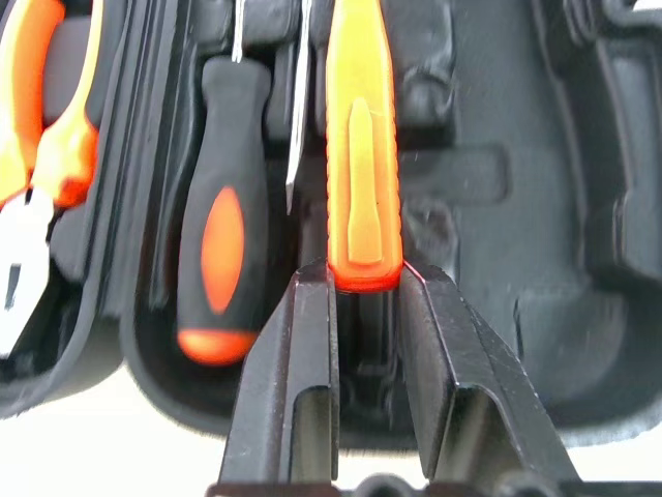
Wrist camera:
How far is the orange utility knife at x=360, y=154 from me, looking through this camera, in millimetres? Around 93 millimetres.
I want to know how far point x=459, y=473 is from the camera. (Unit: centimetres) I'd say 6.5 centimetres.
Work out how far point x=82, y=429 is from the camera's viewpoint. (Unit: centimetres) Close to 13.5 centimetres.
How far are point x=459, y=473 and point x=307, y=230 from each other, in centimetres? Estimated: 7.6 centimetres.
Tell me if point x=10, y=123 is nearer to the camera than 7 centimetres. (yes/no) No
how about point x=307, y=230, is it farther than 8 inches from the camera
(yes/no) No
